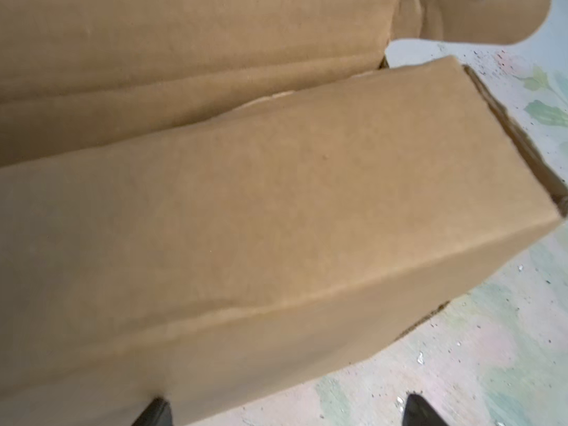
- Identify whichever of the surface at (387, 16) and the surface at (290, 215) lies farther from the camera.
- The surface at (387, 16)
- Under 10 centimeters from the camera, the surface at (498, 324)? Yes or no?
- No
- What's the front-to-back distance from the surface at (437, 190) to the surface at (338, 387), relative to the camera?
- 14.1 centimeters
